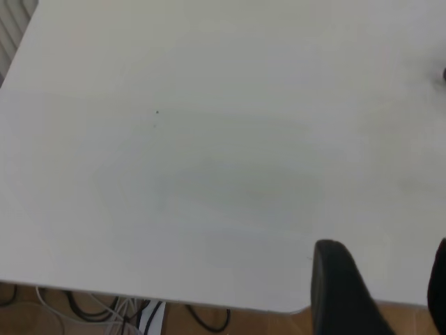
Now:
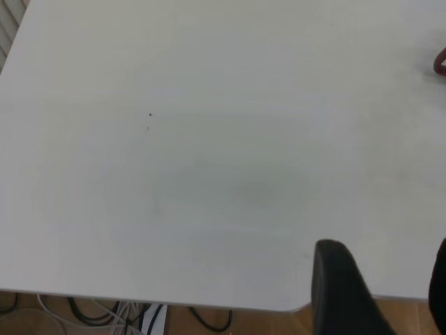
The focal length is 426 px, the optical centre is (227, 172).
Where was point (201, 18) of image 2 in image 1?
[211, 18]
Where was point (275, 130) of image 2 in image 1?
[281, 131]
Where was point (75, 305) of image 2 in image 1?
[74, 300]
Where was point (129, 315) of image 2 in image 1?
[127, 312]
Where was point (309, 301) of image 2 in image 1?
[309, 304]
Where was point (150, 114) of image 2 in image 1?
[156, 111]
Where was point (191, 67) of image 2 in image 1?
[199, 66]
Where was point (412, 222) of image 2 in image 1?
[416, 228]
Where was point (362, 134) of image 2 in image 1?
[368, 139]
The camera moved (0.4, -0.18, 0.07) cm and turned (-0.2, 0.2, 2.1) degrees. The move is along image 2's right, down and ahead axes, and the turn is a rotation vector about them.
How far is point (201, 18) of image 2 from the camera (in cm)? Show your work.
Match in image 1: (211, 18)
Lens distortion: small
Without the rotation = (211, 18) rotated by (0.2, -0.2, -2.1) degrees = (204, 17)
Disparity in x = 204 - 201 = 3 px, too small to triangulate
Depth ~ 62.6 cm
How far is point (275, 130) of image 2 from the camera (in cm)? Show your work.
Match in image 1: (281, 131)
Lens distortion: small
Without the rotation = (281, 131) rotated by (0.2, -0.2, -2.1) degrees = (278, 128)
Disparity in x = 278 - 275 = 3 px, too small to triangulate
Depth ~ 53.7 cm
